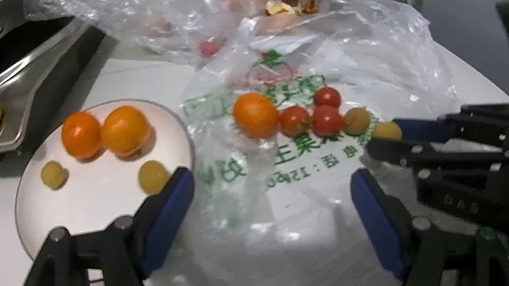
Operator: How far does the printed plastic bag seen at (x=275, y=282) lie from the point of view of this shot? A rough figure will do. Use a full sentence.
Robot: In camera coordinates, the printed plastic bag seen at (x=275, y=282) has a depth of 13 cm.
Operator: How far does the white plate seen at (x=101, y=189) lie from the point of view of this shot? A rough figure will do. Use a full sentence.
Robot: In camera coordinates, the white plate seen at (x=101, y=189) has a depth of 17 cm.
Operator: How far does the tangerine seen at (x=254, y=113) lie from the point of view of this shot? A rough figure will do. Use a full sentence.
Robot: In camera coordinates, the tangerine seen at (x=254, y=113) has a depth of 20 cm.
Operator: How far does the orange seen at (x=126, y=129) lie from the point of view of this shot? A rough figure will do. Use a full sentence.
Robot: In camera coordinates, the orange seen at (x=126, y=129) has a depth of 18 cm.
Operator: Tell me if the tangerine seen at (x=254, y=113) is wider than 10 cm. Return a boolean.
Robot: false
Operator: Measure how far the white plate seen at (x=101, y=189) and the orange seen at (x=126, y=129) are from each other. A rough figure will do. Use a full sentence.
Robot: Taking depth into account, the white plate seen at (x=101, y=189) and the orange seen at (x=126, y=129) are 6 cm apart.
